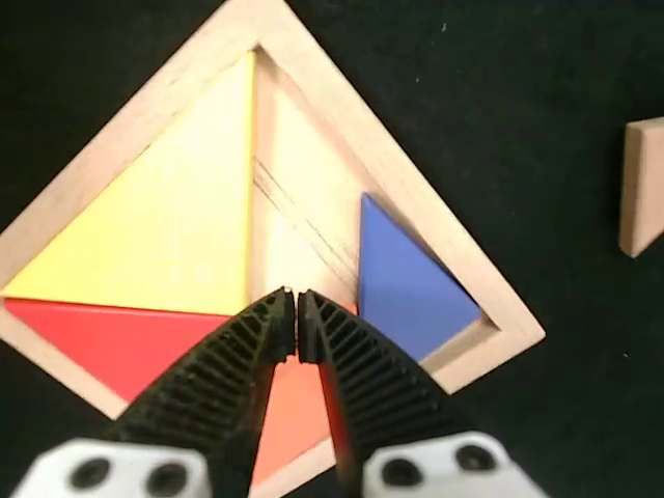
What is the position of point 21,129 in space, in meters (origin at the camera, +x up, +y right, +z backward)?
(0.029, -0.077, -0.120)

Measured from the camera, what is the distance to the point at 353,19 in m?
0.111

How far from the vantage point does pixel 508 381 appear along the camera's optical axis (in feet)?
0.502

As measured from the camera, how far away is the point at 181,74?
0.359 feet

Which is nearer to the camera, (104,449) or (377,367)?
(104,449)

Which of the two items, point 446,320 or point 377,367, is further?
point 446,320

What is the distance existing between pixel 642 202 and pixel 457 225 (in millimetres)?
45

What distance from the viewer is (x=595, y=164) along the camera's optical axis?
0.412 ft

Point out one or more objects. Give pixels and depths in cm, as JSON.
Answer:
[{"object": "red triangle", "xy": [93, 337], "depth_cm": 13.7}, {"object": "yellow triangle", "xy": [166, 224], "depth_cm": 12.4}, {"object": "dark blue triangle", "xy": [405, 280], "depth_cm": 13.3}]

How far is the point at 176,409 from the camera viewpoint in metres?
0.087

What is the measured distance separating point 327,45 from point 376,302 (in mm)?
70

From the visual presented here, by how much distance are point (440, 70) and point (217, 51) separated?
53mm

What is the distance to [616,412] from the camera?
0.521 feet

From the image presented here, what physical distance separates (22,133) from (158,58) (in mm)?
41

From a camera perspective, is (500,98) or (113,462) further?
(500,98)

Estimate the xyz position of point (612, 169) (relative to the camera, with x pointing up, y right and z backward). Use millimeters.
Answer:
(19, 76, -126)

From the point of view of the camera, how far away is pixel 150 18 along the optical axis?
0.110 meters

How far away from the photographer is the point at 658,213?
0.119 m
